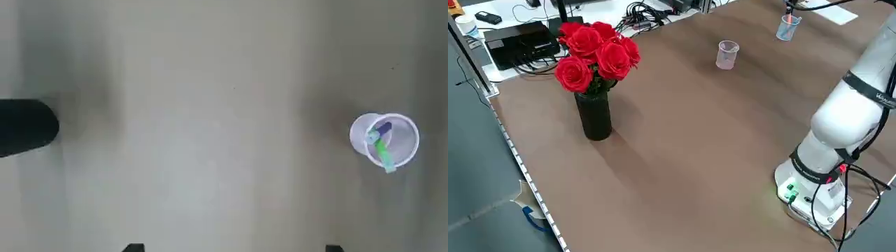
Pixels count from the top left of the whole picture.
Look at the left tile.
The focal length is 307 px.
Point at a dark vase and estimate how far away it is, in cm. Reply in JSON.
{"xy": [28, 125], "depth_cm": 50.3}
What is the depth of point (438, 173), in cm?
60.4
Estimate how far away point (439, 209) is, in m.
0.616
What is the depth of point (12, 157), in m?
0.609
